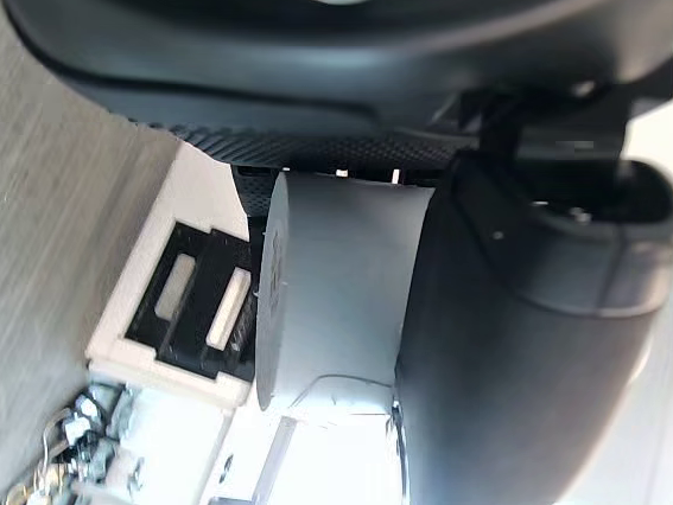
I need to know if the spot at pixel (445, 487) is closer than 30 millimeters to the camera.

No.

What's the z-distance of the spot at pixel (548, 286) from the camera?

The spot at pixel (548, 286) has a depth from the camera of 42 millimeters.

Tell me the distance between the camera and the spot at pixel (372, 51).

The distance between the camera and the spot at pixel (372, 51) comes out to 43 millimeters.

Ranking the spot at pixel (272, 224) and the spot at pixel (425, 313) by distance from the camera, which comes out farther?

Measured from the camera, the farther of the spot at pixel (272, 224) and the spot at pixel (425, 313) is the spot at pixel (272, 224).

What's the spatial distance between the spot at pixel (548, 286) and the spot at pixel (533, 455)?

As the crow flies, the spot at pixel (548, 286) to the spot at pixel (533, 455) is 27 millimeters.

Depth check: which is nearer the camera, the spot at pixel (321, 387) or the spot at pixel (533, 455)?

In the depth comparison of the spot at pixel (321, 387) and the spot at pixel (533, 455), the closer one is the spot at pixel (533, 455).

